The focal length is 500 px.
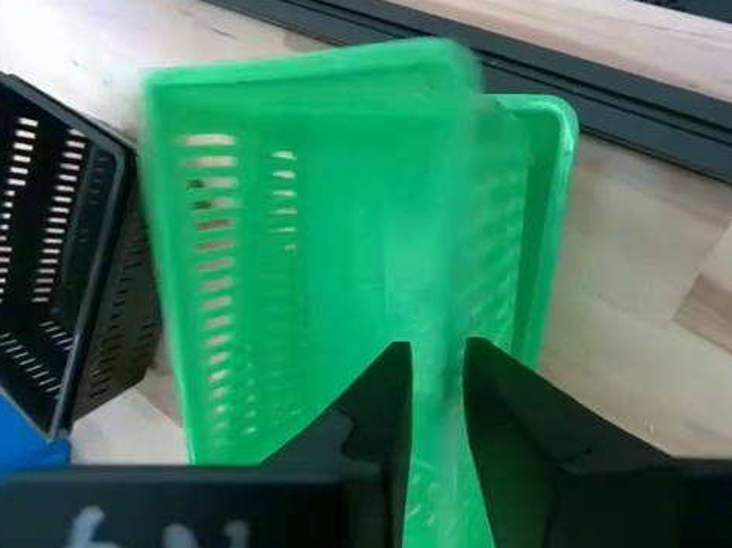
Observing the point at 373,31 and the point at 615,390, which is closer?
the point at 615,390

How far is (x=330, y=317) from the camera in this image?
205mm

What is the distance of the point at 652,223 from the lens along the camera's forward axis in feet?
0.58

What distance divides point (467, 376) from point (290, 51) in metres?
0.21

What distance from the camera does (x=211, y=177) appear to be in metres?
0.17

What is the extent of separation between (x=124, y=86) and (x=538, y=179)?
0.923ft

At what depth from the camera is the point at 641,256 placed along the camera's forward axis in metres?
0.18

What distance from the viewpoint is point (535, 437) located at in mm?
63

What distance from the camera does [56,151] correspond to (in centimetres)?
29.6

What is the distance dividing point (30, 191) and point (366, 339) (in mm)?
231

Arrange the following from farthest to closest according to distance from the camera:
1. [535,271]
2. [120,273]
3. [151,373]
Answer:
[151,373] → [120,273] → [535,271]

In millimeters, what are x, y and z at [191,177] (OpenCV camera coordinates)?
(-58, -32, 169)

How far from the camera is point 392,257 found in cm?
18.2

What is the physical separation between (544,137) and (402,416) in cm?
10.1

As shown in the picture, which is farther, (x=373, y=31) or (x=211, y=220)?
(x=373, y=31)

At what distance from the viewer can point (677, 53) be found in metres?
0.17

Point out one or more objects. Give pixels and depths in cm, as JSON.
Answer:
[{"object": "green basket", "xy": [307, 227], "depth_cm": 19.8}]

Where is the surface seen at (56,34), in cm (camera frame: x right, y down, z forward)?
(-21.1, -16.3, 34.9)
